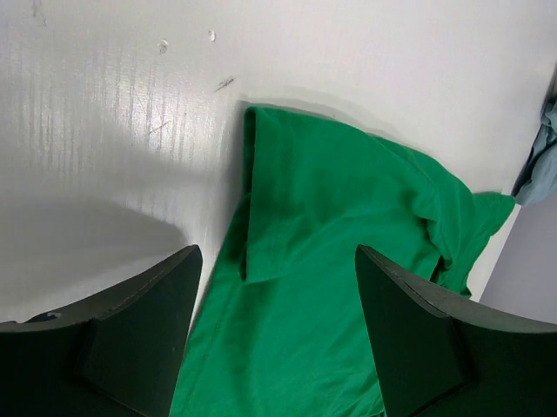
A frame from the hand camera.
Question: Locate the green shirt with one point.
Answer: <331, 261>

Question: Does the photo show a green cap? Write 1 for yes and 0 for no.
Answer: 0

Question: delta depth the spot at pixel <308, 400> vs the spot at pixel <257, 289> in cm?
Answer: 10.5 cm

